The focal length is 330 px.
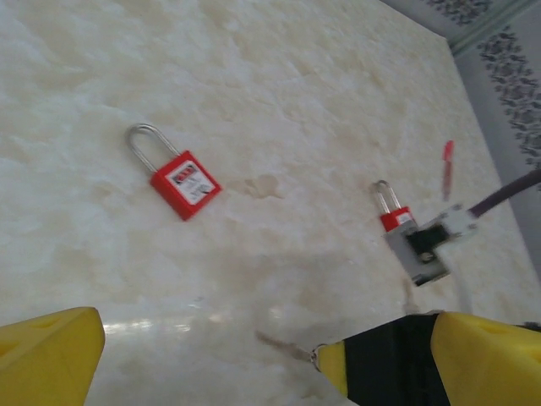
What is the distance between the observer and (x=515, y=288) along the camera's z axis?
1.811 ft

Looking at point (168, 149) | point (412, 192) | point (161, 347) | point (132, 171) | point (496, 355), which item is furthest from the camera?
point (412, 192)

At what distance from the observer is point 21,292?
0.203m

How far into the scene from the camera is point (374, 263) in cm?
38.4

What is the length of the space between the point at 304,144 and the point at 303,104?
0.192 feet

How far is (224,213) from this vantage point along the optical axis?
29.9 centimetres

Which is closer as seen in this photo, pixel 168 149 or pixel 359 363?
pixel 359 363

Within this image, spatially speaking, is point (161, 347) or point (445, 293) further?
point (445, 293)

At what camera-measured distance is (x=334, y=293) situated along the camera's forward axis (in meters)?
0.336

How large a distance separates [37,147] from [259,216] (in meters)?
0.186

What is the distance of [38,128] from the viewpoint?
0.783 feet

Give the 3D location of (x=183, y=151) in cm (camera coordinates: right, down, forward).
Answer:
(-7.3, -4.8, 29.7)

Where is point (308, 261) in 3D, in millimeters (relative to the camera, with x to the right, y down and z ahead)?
(44, 56, 333)

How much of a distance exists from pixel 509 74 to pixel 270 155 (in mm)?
681

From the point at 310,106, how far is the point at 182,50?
166 mm

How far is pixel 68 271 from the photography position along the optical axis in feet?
0.721

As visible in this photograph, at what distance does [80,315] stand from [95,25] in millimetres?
299

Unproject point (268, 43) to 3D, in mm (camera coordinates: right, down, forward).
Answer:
(4, -203, 414)

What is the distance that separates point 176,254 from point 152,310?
46mm

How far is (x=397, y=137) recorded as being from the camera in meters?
0.506

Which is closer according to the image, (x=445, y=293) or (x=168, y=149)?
(x=168, y=149)

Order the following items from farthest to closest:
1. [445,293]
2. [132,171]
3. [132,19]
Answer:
[445,293] → [132,19] → [132,171]

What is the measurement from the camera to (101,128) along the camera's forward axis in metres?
0.264
